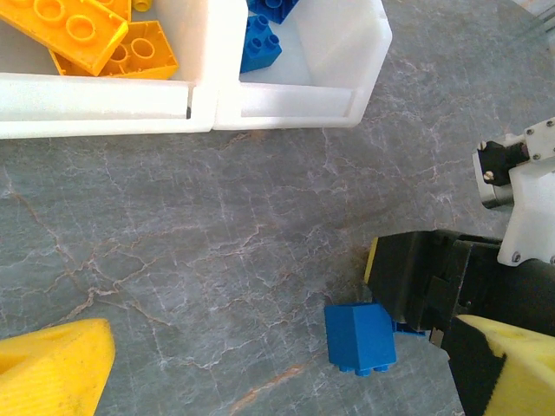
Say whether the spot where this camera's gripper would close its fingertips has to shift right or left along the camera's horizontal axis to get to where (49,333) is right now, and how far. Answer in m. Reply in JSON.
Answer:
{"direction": "left", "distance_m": 0.056}

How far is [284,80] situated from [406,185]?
0.482ft

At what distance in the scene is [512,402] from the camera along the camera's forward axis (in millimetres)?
68

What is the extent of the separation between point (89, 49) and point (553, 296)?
9.80 inches

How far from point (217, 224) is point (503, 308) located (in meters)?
0.16

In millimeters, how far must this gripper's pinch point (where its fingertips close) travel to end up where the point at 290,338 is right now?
142

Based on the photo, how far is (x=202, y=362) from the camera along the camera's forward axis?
196mm

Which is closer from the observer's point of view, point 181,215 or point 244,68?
point 181,215

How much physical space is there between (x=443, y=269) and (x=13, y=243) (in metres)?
0.23

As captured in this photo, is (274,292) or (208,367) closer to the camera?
(208,367)

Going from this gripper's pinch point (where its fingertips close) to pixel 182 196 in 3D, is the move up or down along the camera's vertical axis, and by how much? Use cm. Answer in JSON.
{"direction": "up", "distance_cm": 4.3}

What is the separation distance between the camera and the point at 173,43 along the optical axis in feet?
0.68

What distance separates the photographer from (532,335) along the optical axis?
76 millimetres

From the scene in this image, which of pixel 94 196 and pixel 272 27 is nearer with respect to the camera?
pixel 94 196

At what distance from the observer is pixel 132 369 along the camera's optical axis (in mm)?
178

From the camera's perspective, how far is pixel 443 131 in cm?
36.7

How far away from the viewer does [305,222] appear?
0.25 m

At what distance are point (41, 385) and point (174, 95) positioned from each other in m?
0.15

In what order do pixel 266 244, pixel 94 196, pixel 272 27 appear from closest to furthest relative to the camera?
pixel 94 196 < pixel 266 244 < pixel 272 27

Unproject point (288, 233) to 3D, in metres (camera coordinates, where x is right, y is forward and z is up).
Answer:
(0.011, 0.244, -0.018)

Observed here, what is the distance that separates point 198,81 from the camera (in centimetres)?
18.2

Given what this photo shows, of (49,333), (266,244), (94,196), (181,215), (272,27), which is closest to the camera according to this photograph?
(49,333)

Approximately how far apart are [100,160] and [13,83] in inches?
2.34

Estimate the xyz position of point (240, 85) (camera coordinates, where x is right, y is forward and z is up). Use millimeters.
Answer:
(-19, 195, 71)

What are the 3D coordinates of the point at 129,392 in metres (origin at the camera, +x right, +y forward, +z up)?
(-0.075, 0.176, -0.095)

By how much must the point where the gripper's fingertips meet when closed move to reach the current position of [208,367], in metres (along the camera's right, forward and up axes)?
(-0.039, 0.103, -0.057)

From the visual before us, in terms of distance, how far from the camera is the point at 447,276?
0.584ft
